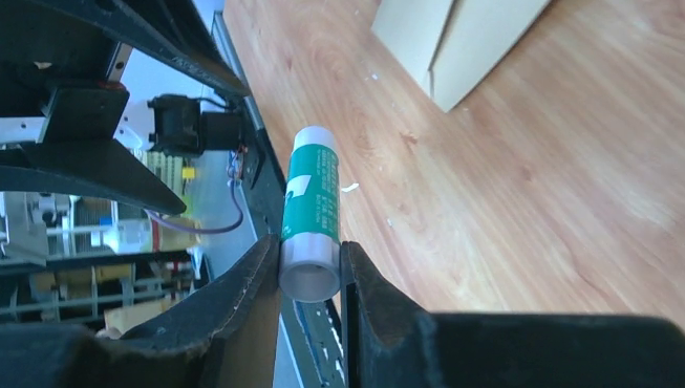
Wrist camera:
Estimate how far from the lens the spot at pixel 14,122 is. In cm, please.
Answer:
25.8
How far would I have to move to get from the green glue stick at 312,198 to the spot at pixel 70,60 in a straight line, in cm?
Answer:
19.6
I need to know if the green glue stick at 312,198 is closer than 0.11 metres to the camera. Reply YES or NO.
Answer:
NO.
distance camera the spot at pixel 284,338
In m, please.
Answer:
0.590
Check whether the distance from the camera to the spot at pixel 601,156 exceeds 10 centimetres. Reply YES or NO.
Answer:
YES.
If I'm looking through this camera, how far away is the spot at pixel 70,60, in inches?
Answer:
9.9
